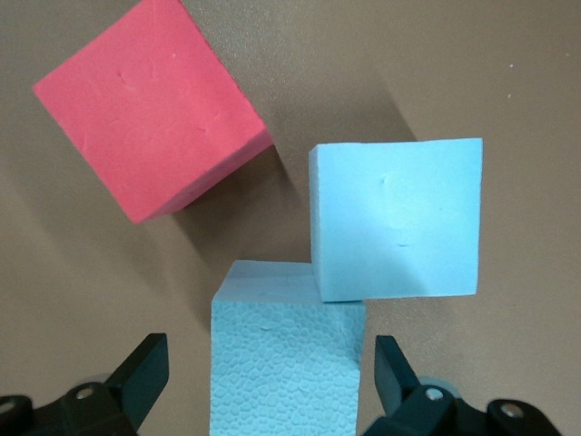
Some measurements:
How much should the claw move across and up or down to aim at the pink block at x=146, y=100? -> Move 0.042 m to the left and 0.109 m up to align with the pink block at x=146, y=100.
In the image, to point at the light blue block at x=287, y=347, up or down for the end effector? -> The gripper should go up.
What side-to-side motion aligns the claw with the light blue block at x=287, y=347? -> It's 0.008 m to the right.
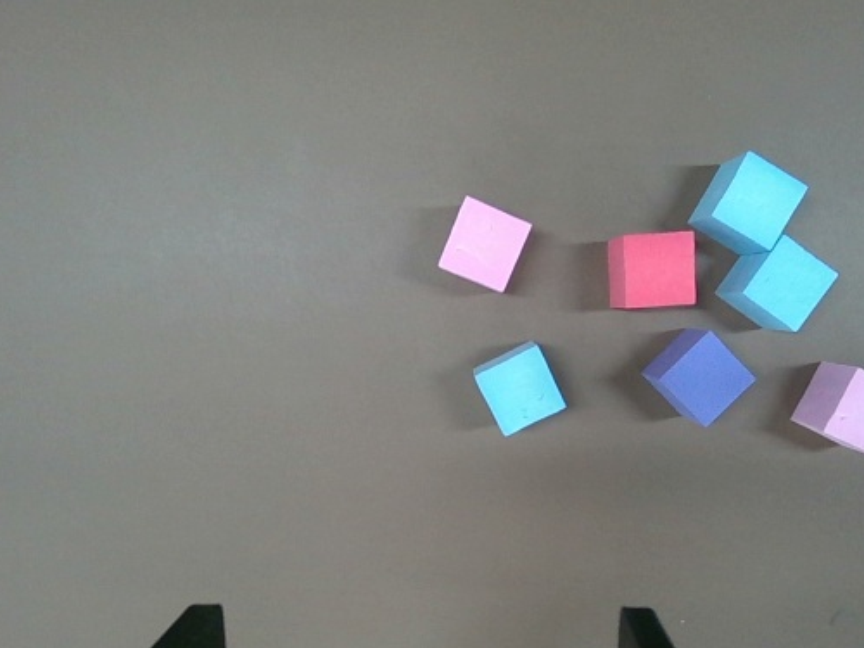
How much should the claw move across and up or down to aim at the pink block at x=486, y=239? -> Move 0.029 m to the right and 0.155 m up to align with the pink block at x=486, y=239.
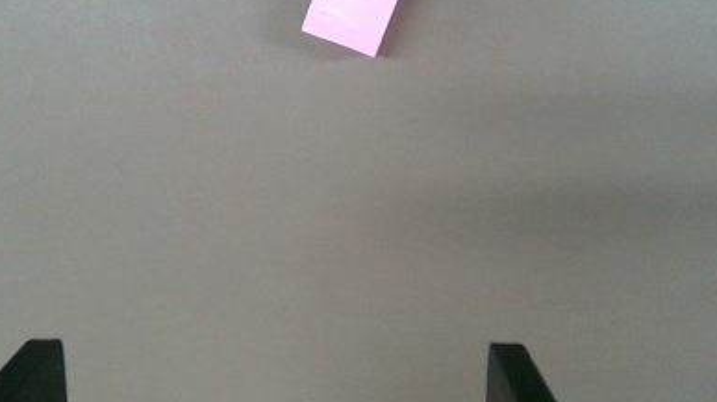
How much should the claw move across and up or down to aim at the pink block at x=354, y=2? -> Move 0.035 m to the right and 0.112 m up to align with the pink block at x=354, y=2.
